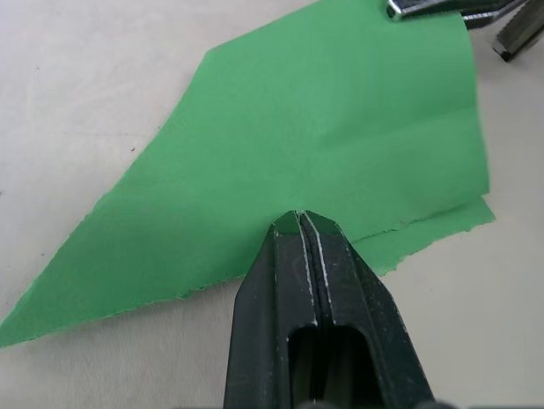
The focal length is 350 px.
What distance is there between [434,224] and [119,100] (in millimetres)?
116

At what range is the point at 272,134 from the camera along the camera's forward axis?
0.112 metres

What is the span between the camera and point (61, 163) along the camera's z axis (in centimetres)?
10.7

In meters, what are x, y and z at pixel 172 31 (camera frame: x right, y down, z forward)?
(-0.040, -0.070, 0.139)

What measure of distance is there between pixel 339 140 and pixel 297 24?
52 millimetres

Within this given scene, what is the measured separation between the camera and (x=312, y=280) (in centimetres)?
6.5

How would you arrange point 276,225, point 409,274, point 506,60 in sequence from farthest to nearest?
point 506,60 → point 409,274 → point 276,225

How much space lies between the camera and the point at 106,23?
0.137 meters

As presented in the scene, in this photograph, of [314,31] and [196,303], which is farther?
[314,31]

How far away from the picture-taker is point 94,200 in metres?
0.103

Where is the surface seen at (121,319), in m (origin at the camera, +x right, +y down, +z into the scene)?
(-0.040, 0.030, 0.091)

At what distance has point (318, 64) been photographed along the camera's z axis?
0.407ft

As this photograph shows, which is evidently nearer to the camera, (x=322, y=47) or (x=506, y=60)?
(x=322, y=47)

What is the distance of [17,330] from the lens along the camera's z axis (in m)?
0.081

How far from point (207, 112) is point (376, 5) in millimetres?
81

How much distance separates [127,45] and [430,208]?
0.128 meters

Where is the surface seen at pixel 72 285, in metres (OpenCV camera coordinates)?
(-0.049, 0.020, 0.084)

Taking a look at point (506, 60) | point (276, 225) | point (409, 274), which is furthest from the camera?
point (506, 60)

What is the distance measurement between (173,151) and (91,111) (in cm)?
3.9

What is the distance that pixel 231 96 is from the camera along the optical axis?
11.8cm

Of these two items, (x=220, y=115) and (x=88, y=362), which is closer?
(x=88, y=362)

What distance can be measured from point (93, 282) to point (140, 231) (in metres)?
0.017

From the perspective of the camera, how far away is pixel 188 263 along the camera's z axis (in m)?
0.094
